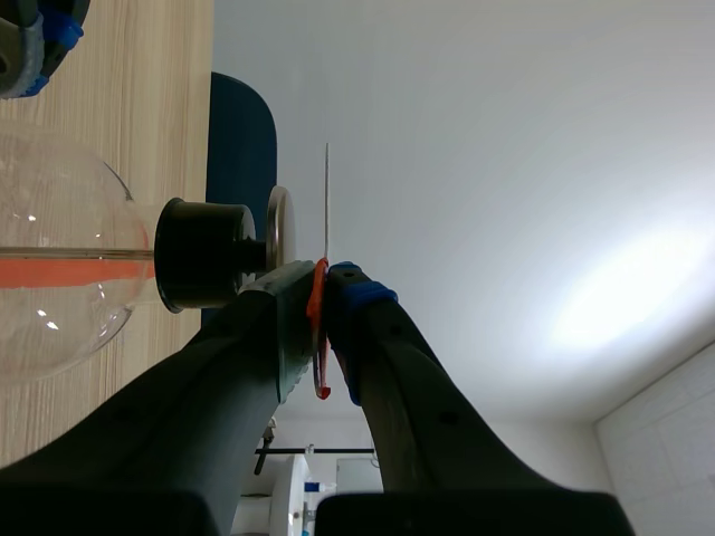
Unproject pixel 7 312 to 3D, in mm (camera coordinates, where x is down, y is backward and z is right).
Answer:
(13, -122, -101)

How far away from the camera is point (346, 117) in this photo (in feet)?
3.32

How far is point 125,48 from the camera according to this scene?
0.34m

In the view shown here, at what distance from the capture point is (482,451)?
0.06 m

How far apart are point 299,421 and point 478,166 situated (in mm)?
1924

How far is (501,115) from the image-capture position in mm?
1006

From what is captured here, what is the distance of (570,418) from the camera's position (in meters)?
2.49

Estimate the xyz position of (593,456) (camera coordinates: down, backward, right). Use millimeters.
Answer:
(1089, -2461, 1307)

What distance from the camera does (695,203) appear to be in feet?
3.94

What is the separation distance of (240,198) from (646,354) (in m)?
1.95

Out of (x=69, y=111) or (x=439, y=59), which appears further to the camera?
(x=439, y=59)

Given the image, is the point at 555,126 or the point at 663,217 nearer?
the point at 555,126

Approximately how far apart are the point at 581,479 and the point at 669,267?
5.073ft

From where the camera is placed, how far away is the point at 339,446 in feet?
8.05

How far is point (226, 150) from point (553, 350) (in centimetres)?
168.5

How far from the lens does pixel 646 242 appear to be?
1.32 meters

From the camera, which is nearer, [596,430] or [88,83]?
[88,83]
